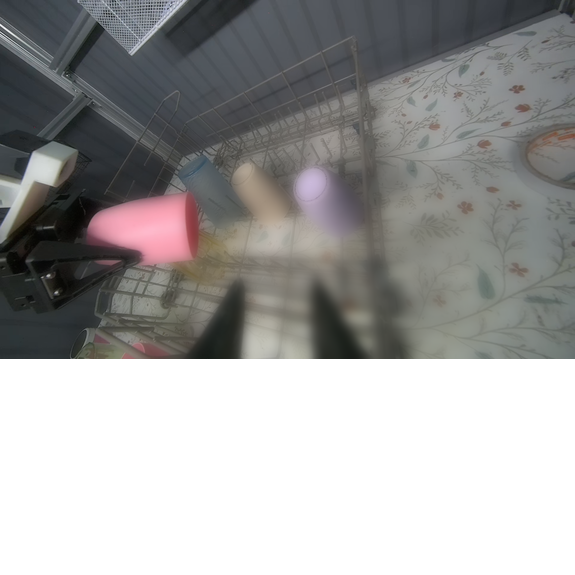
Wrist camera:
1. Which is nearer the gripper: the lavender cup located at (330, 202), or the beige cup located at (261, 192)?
lavender cup
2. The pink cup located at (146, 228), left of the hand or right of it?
left
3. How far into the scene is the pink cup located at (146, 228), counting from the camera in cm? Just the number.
21.8
